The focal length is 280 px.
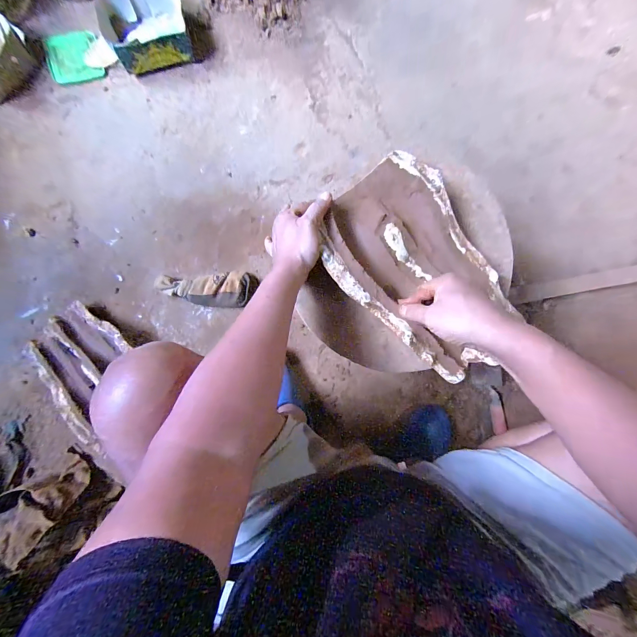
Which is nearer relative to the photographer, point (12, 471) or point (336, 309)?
point (336, 309)

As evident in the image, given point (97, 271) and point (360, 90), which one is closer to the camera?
point (97, 271)

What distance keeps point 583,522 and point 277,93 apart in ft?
3.504

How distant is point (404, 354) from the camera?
0.473 meters

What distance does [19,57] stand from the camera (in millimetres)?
691

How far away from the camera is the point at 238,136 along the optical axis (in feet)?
2.524

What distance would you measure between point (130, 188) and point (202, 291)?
1.155 feet

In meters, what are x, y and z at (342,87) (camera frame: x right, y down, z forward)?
(0.069, -0.658, 0.802)

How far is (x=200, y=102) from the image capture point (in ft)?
2.526

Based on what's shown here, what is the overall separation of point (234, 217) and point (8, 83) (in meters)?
0.623

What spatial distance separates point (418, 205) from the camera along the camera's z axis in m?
0.446

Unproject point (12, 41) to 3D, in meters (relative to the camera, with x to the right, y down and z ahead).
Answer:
(-0.744, -0.674, 0.683)

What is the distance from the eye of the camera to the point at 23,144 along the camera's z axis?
70.9 cm

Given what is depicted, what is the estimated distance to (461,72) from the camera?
0.870 meters

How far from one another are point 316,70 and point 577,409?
3.240ft

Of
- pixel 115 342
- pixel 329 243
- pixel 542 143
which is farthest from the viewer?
pixel 542 143

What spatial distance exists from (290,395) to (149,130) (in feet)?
2.608

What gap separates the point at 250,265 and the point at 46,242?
1.710ft

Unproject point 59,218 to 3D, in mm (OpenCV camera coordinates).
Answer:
(-653, -253, 709)

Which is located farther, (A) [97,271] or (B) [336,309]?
(A) [97,271]

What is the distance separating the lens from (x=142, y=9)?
0.740 m

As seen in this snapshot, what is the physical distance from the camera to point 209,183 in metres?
0.755

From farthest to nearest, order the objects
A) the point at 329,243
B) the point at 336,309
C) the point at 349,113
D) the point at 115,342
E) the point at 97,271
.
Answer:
the point at 349,113
the point at 97,271
the point at 115,342
the point at 336,309
the point at 329,243
